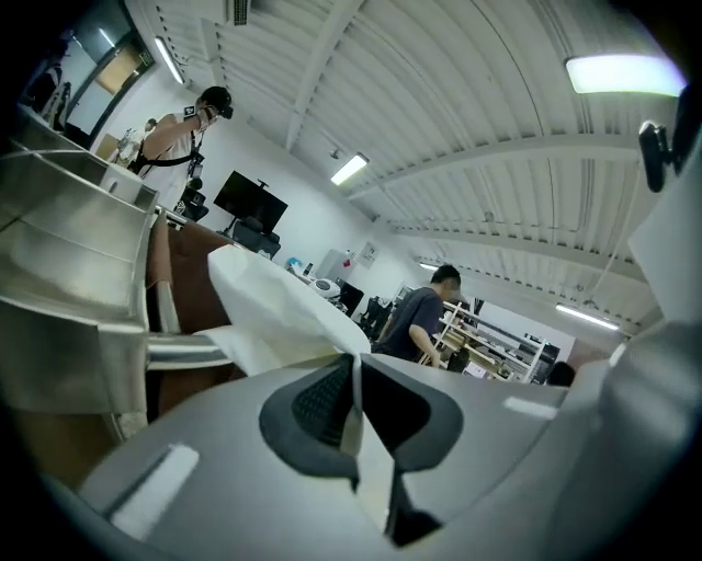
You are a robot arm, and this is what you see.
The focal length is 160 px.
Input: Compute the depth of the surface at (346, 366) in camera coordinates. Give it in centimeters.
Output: 8.8 centimeters
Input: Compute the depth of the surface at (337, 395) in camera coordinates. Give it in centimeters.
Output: 8.0 centimeters
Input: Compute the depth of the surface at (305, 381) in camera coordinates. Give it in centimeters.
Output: 6.5 centimeters
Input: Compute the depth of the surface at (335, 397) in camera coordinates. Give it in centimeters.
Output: 7.8 centimeters
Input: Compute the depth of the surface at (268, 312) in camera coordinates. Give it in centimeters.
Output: 12.2 centimeters
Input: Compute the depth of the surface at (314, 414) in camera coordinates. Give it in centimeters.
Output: 6.3 centimeters
